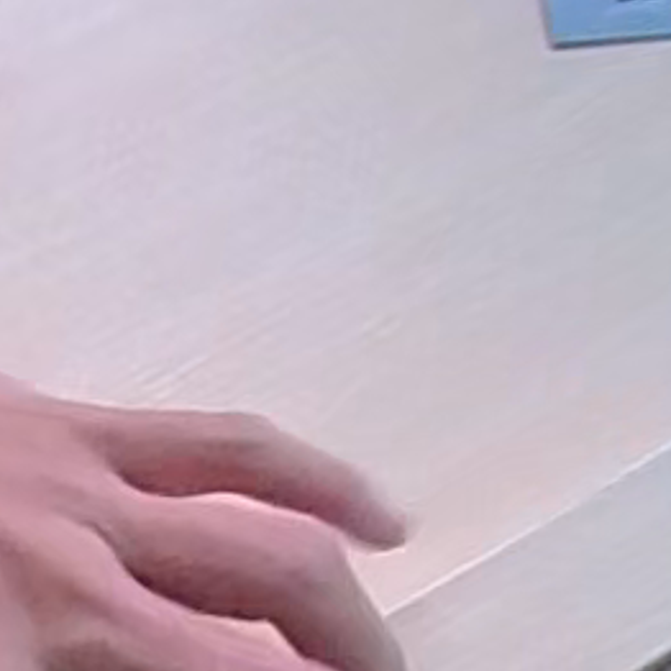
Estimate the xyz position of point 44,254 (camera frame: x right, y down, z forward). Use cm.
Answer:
(-7.6, -2.1, 40.1)

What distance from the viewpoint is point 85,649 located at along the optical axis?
25.6 cm

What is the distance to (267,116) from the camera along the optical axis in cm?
40.6

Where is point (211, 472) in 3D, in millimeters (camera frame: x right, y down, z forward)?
(-24, 26, 293)

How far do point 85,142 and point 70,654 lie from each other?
7.70 inches

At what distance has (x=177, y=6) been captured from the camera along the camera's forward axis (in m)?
0.428

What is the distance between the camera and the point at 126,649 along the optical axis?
0.256 meters

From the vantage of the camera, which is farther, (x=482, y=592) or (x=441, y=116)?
(x=441, y=116)

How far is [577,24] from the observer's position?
1.356ft

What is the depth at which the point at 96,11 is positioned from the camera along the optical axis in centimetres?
42.9

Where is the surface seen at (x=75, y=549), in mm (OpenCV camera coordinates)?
(-46, 38, 267)

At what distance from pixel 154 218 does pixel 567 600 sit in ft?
0.498

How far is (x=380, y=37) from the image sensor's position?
16.50 inches

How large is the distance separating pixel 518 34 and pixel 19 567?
0.221m

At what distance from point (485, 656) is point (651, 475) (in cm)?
5.6

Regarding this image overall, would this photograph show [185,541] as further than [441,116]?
No

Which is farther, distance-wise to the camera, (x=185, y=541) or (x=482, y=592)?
(x=482, y=592)

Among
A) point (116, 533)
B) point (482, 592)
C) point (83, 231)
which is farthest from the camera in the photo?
point (83, 231)

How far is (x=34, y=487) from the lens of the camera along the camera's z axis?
0.271 metres

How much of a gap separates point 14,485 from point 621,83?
0.215m

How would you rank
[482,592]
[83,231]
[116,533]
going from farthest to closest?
[83,231], [482,592], [116,533]

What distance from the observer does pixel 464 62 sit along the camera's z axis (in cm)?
41.0
